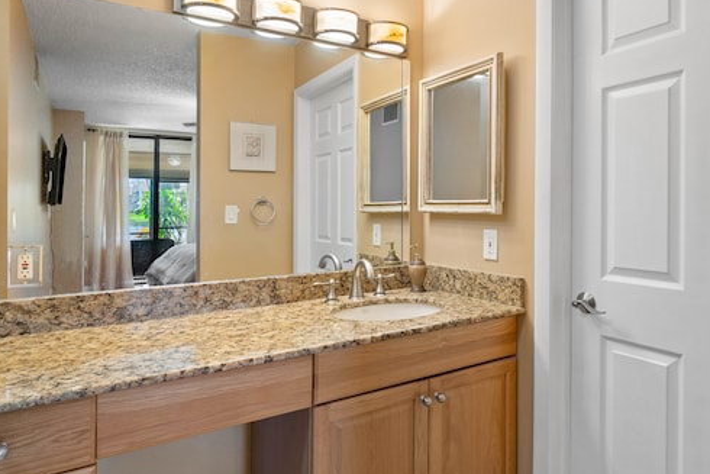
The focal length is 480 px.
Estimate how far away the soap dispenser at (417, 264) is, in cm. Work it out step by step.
Opposite edges: (417, 243), (417, 292)
True size ≈ 22.3 cm
Size in pixels = 292 - 243 = 49 px
Depth = focal length × true size / size in pixels = 480 × 22.3 / 49 = 218.4 cm
